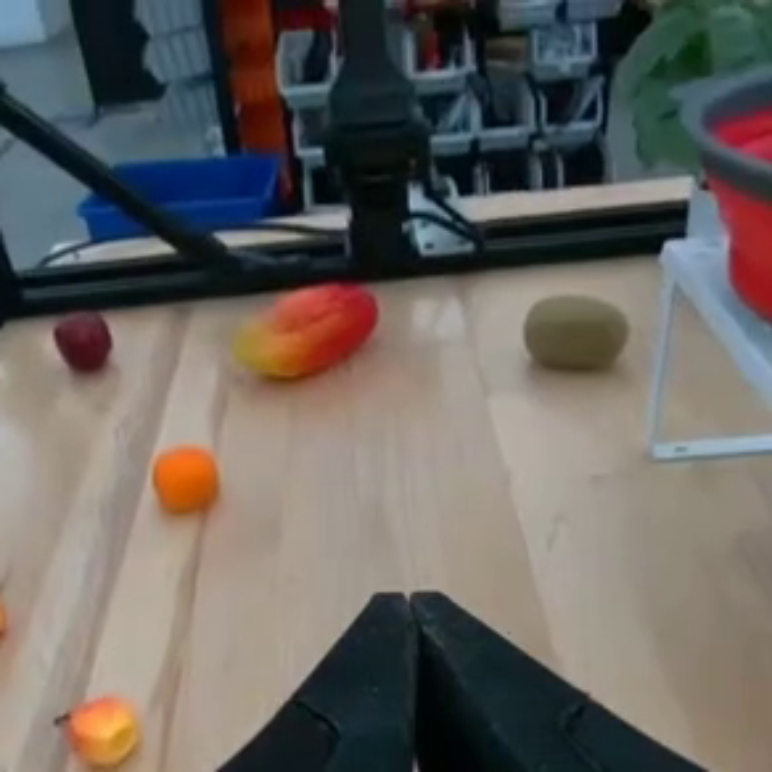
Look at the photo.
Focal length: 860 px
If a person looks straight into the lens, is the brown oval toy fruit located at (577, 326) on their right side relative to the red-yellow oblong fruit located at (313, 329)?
No
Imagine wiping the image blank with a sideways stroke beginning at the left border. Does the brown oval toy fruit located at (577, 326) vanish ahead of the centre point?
No
